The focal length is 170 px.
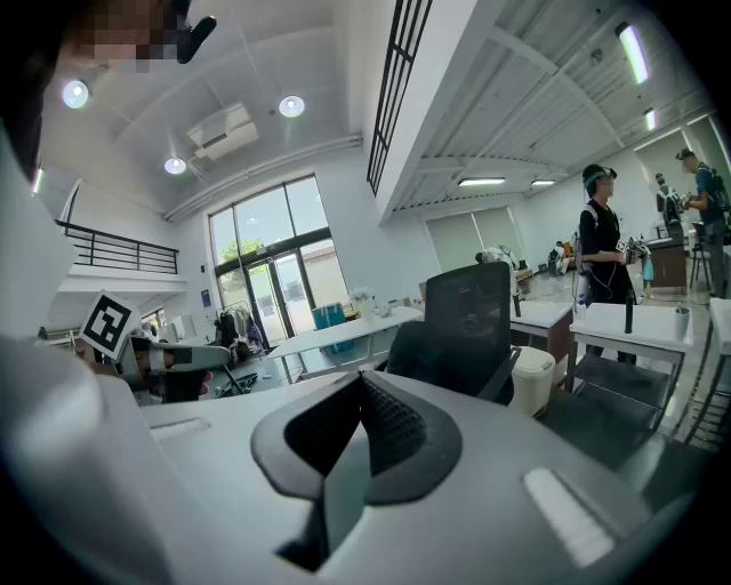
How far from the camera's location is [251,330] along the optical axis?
4106mm

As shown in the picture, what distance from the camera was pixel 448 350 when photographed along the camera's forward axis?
65.9 centimetres

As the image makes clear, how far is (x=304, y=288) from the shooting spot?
4392 millimetres

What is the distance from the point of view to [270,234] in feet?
14.167

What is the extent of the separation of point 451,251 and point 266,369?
5.268 meters

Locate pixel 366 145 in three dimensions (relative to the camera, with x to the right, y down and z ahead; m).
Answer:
(0.119, -3.640, 3.682)

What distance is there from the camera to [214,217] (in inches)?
165.75

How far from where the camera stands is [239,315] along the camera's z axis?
389.8 centimetres

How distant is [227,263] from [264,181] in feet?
8.328

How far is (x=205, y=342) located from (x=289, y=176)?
5.326 m

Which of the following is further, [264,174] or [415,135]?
[264,174]

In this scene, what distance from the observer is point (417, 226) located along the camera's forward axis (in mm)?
4251

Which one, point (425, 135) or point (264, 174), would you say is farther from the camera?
point (264, 174)

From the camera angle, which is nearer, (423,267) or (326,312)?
(326,312)

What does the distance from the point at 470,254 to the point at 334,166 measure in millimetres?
4497

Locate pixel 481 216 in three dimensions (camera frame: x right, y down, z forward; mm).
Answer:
(3636, -2173, 4407)

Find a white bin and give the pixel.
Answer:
(532, 378)

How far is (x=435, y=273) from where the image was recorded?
4.248 m
